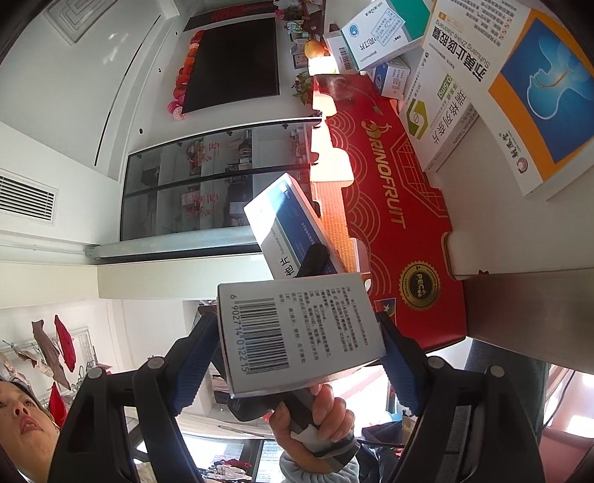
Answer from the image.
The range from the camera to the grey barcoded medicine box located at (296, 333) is 0.091m.
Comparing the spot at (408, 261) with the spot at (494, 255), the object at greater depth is the spot at (408, 261).
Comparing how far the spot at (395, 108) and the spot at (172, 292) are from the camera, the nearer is the spot at (395, 108).
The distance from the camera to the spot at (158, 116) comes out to 2.089m.
